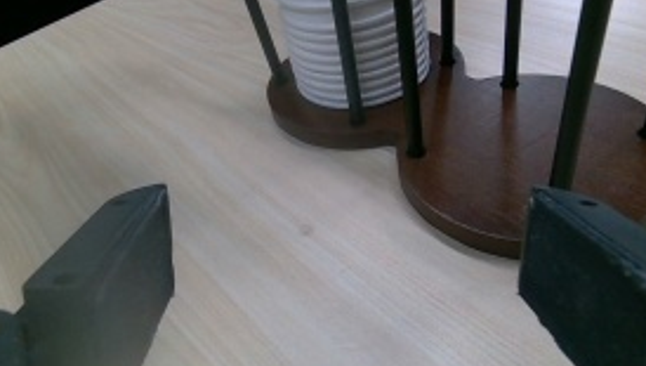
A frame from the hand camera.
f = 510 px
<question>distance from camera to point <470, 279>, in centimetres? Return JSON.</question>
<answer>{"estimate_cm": 18.4}</answer>
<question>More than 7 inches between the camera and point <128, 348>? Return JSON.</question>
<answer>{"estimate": false}</answer>
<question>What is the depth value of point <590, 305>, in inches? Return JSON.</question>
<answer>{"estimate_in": 3.2}</answer>
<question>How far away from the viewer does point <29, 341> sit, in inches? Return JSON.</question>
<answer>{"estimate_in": 2.6}</answer>
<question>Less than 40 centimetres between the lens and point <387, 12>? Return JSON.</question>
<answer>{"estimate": true}</answer>
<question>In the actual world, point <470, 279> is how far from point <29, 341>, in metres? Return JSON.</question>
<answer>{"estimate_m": 0.150}</answer>
